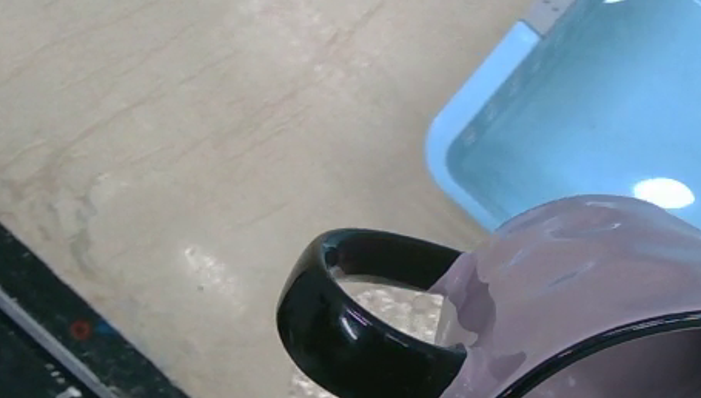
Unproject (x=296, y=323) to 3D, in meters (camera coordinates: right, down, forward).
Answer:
(-0.008, 0.020, 0.112)

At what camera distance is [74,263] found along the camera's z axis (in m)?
0.359

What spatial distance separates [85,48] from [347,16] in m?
0.130

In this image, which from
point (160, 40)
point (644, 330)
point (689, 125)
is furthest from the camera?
point (160, 40)

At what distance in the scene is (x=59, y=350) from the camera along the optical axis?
0.366 meters

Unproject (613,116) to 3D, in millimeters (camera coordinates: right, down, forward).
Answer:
(128, -40, 311)

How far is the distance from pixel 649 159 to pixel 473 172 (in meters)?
0.086

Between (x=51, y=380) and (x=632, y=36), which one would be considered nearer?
(x=632, y=36)

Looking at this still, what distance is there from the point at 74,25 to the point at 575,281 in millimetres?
314

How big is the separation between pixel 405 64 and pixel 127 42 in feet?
0.451

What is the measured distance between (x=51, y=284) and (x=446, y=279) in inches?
11.03

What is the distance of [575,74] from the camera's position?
313 millimetres

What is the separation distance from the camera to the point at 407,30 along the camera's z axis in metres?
0.328

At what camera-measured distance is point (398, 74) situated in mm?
329

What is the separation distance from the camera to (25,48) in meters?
0.359

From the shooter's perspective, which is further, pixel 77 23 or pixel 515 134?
pixel 77 23

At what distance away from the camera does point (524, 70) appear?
26.1cm

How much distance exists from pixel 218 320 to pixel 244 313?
0.045 feet

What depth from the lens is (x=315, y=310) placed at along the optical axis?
110 mm

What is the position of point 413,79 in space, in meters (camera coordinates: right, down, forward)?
(0.032, -0.058, 0.328)

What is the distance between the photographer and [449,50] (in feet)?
1.067

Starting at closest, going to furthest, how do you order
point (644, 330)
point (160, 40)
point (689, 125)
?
point (644, 330), point (689, 125), point (160, 40)

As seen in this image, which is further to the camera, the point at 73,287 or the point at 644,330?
the point at 73,287
